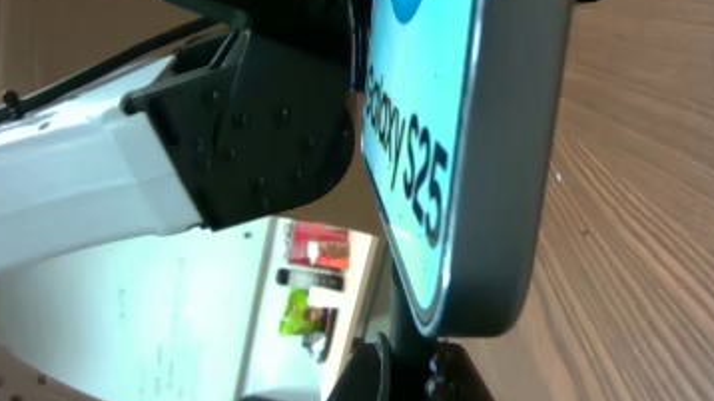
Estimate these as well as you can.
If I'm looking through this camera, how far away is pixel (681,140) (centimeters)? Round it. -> ~32 cm
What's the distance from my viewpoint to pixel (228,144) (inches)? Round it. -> ~9 in
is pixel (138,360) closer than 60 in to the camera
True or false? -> False
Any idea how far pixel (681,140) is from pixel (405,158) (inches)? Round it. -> ~12 in
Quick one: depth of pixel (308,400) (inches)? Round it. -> ~105 in
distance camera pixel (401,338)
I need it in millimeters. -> ~91 mm
